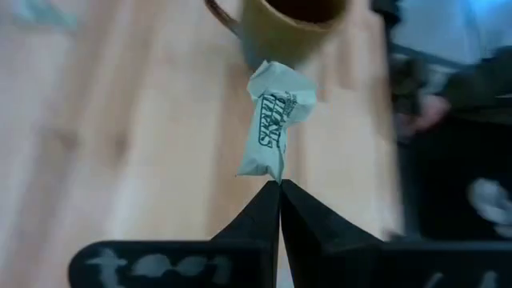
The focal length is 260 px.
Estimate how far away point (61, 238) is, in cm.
22.2
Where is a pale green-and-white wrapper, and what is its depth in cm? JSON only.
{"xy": [282, 90], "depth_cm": 11.5}
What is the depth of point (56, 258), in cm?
21.8
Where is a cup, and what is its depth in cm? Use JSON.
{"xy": [283, 27], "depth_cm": 21.8}
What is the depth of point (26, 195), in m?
0.224
